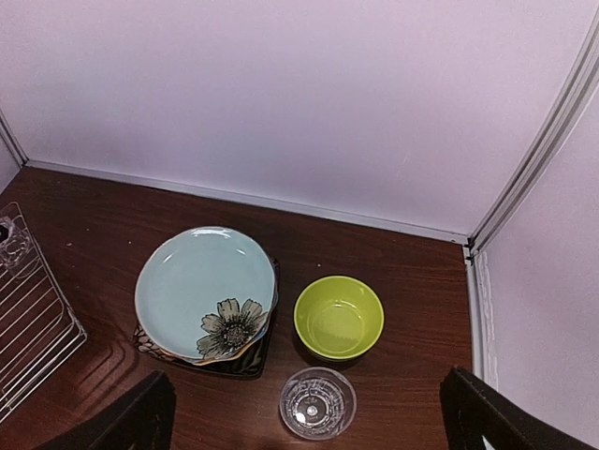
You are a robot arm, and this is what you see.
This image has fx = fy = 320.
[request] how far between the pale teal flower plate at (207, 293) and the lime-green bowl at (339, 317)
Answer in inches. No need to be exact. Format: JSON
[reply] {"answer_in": 7}
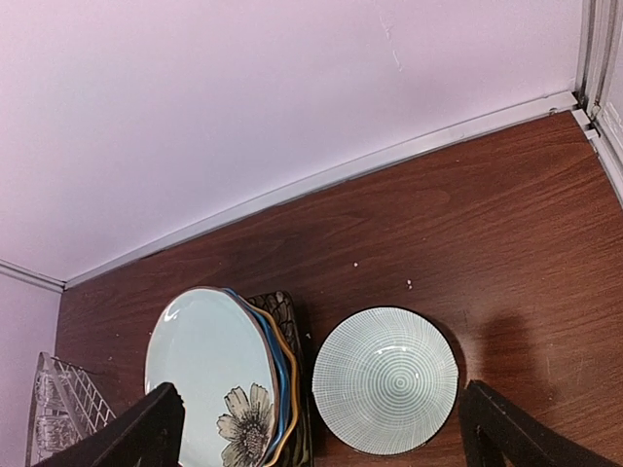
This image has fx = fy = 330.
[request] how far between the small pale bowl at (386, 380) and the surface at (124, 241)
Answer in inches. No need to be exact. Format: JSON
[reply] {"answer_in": 20}
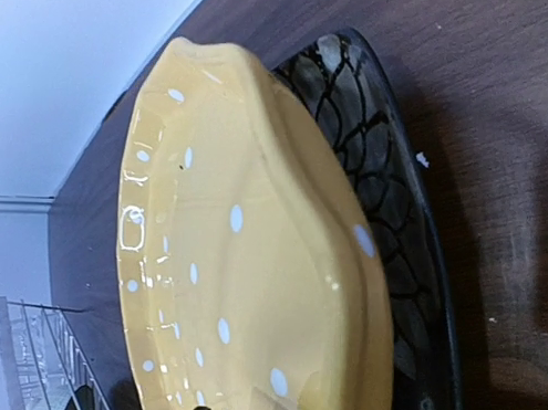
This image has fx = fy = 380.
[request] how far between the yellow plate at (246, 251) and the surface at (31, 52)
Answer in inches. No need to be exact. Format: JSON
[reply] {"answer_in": 13}
